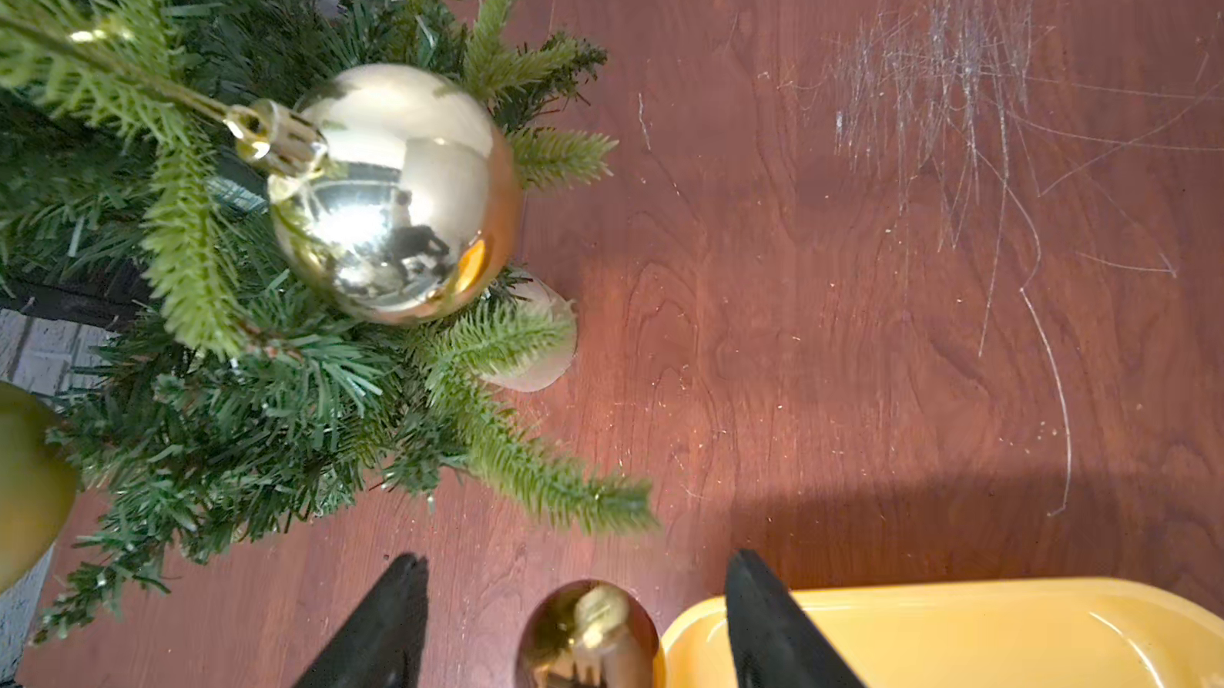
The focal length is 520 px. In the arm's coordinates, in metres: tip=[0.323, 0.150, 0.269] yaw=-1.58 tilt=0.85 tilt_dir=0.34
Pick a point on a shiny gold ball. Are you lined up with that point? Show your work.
Shiny gold ball: at (395, 192)
Where the gripper would land if it went straight down: (731, 509)
Error right in the picture ≈ -0.032 m
Error up in the picture ≈ 0.069 m
Picture right, in the arm's axes = (cos(yaw), sin(yaw)) = (cos(-1.58), sin(-1.58)) = (-0.009, -1.000)
Picture up, in the arm's axes = (-sin(yaw), cos(yaw)) = (1.000, -0.009)
Move = error right × picture right + error up × picture up = -0.032 × (-0.009, -1.000) + 0.069 × (1.000, -0.009) = (0.069, 0.031) m
New position = tip + move = (0.323, 0.150) + (0.069, 0.031) = (0.392, 0.181) m
Distance to move = √(0.069² + 0.031²) = 0.076 m
Lined up (within 0.02 m)? 0.076 ≥ 0.02, so no
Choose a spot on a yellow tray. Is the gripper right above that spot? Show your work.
Yellow tray: at (1037, 667)
Where the gripper would land if it went straight down: (731, 509)
Error right in the picture ≈ 0.141 m
Error up in the picture ≈ -0.064 m
Picture right, in the arm's axes = (cos(yaw), sin(yaw)) = (cos(-1.58), sin(-1.58)) = (-0.009, -1.000)
Picture up, in the arm's axes = (-sin(yaw), cos(yaw)) = (1.000, -0.009)
Move = error right × picture right + error up × picture up = 0.141 × (-0.009, -1.000) + (-0.064) × (1.000, -0.009) = (-0.065, -0.140) m
New position = tip + move = (0.323, 0.150) + (-0.065, -0.140) = (0.258, 0.010) m
Distance to move = √((-0.065)² + (-0.140)²) = 0.154 m
Lined up (within 0.02 m)? 0.154 ≥ 0.02, so no
